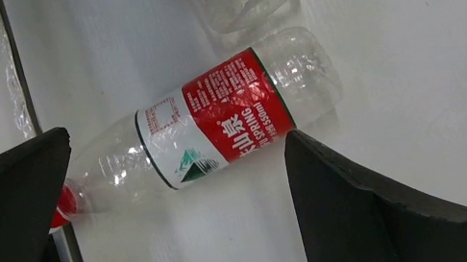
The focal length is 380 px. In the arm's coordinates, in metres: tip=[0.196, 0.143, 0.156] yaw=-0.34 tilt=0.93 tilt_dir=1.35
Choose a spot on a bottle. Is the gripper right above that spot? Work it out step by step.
Bottle: pixel (279, 84)
Going straight down, the gripper lands at: (202, 127)
Gap right in the picture ≈ 0.047 m
Gap up in the picture ≈ 0.027 m
Picture right, in the arm's axes = (cos(yaw), sin(yaw)) = (cos(-0.34), sin(-0.34)) = (0.943, -0.333)
Picture up, in the arm's axes = (-sin(yaw), cos(yaw)) = (0.333, 0.943)
Move = gap right × picture right + gap up × picture up = 0.047 × (0.943, -0.333) + 0.027 × (0.333, 0.943) = (0.053, 0.010) m
Target = tip + move = (0.196, 0.143) + (0.053, 0.010) = (0.249, 0.153) m
Length of the move = √(0.053² + 0.010²) = 0.054 m
Lined up (within 0.02 m)? 0.054 ≥ 0.02, so no
